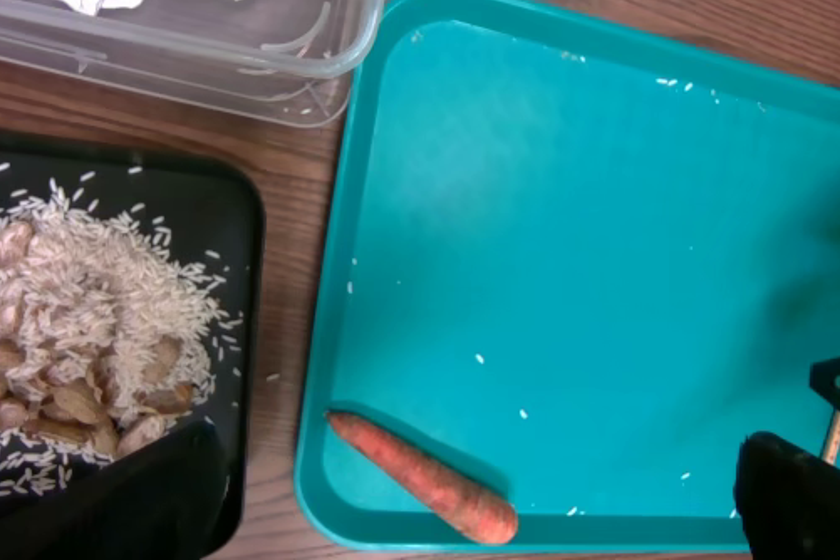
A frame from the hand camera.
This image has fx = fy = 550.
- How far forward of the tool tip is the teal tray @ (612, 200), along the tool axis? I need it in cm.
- 22.9 centimetres.
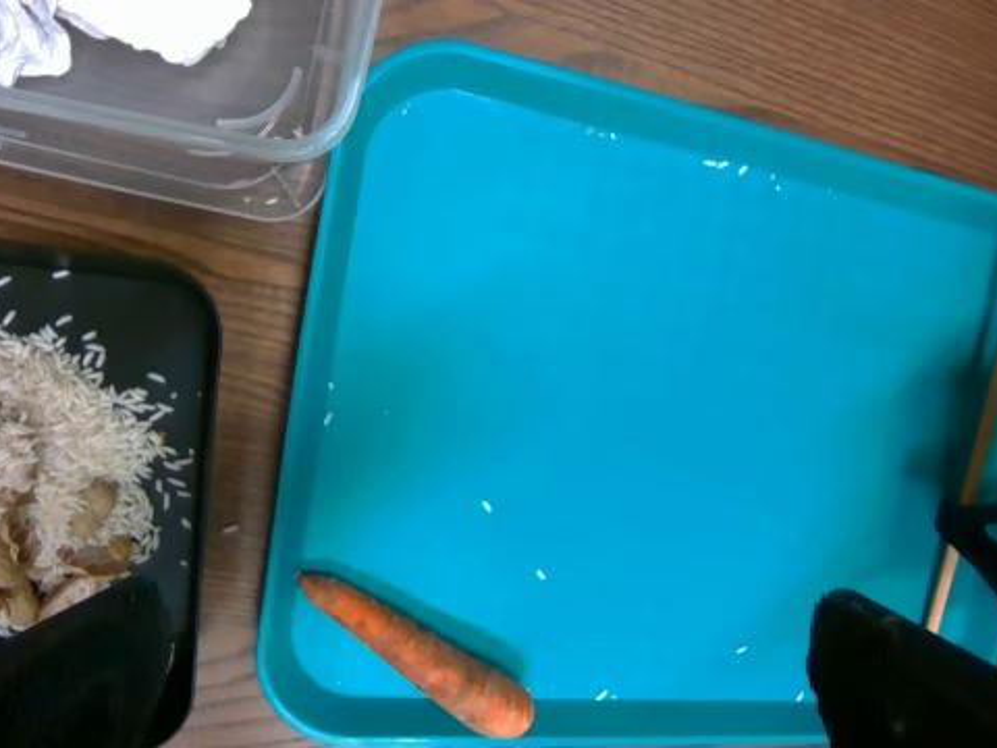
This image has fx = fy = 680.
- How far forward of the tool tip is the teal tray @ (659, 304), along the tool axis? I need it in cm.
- 23.0 centimetres.
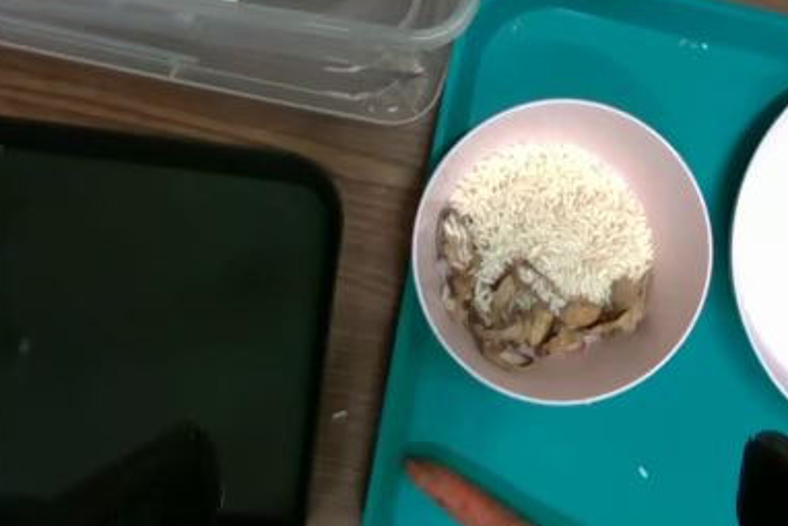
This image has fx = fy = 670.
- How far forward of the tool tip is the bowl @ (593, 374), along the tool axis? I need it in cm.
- 15.1 centimetres.
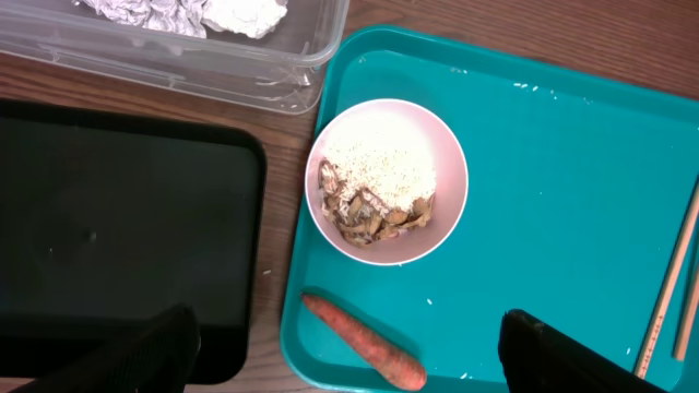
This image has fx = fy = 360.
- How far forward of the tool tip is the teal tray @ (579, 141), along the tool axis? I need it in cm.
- 24.5 centimetres.
